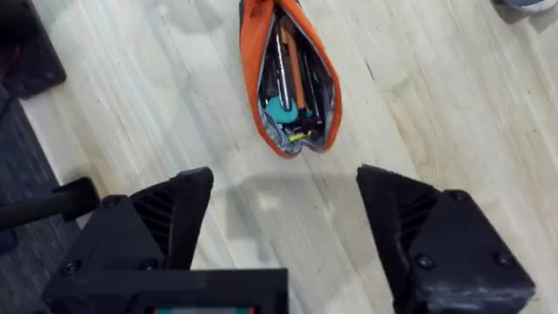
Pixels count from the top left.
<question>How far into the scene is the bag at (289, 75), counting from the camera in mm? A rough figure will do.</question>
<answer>403</answer>
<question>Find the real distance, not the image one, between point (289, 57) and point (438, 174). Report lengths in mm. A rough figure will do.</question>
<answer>262</answer>
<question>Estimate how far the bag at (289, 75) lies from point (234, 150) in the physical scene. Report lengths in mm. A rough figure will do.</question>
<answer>125</answer>
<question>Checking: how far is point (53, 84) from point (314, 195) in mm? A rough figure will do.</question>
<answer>377</answer>
